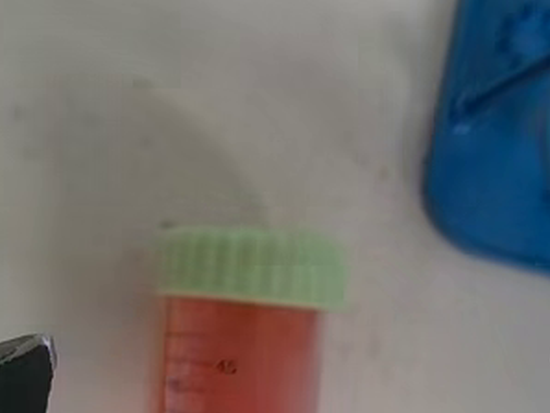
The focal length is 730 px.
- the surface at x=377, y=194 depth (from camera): 161 millimetres.
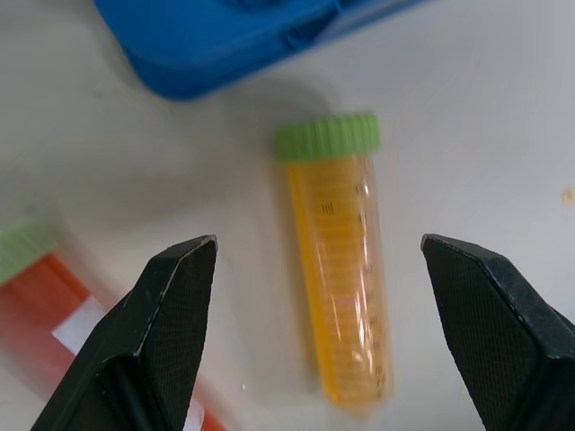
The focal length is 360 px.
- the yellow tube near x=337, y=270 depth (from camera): 135 millimetres.
